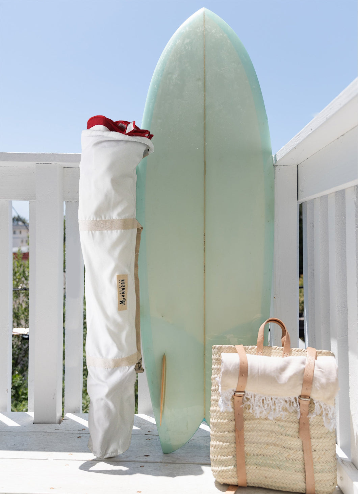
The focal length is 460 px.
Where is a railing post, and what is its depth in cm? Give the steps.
Location: (353, 316)
Edge pixels: (351, 188), (357, 467)
Size in pixels = sqrt((357 - 351)**2 + (467 - 188)**2) = 279 px
Actual size ~ 87.7 cm
Distance = focal length * actual size / size in pixels = 460 * 87.7 / 279 = 144.6 cm
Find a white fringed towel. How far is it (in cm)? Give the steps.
Location: (279, 385)
Edge pixels: (219, 380), (337, 389)
Size in pixels = sqrt((337 - 219)**2 + (389 - 380)**2) = 118 px
Actual size ~ 38.4 cm
Distance = focal length * actual size / size in pixels = 460 * 38.4 / 118 = 149.7 cm
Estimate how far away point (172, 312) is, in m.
1.883
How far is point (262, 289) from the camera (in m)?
1.885
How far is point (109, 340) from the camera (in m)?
1.647
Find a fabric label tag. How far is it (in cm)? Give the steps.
Location: (122, 291)
Edge pixels: (122, 274), (122, 310)
Size in pixels = 310 - 274 = 36 px
Actual size ~ 12.6 cm
Distance = focal length * actual size / size in pixels = 460 * 12.6 / 36 = 161.0 cm
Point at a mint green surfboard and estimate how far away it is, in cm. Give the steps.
Location: (202, 219)
Edge pixels: (178, 447), (216, 15)
Size in pixels = sqrt((216 - 178)**2 + (447 - 15)**2) = 434 px
Actual size ~ 179.1 cm
Distance = focal length * actual size / size in pixels = 460 * 179.1 / 434 = 189.8 cm
